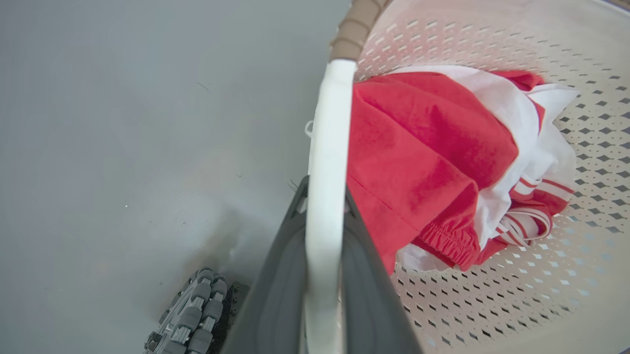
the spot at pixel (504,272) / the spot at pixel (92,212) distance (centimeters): 39.0
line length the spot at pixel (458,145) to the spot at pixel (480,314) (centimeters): 14.5
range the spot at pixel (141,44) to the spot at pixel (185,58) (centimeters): 4.6
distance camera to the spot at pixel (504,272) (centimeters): 21.5
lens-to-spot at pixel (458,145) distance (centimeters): 14.7
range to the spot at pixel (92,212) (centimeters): 21.9
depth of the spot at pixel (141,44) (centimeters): 21.6
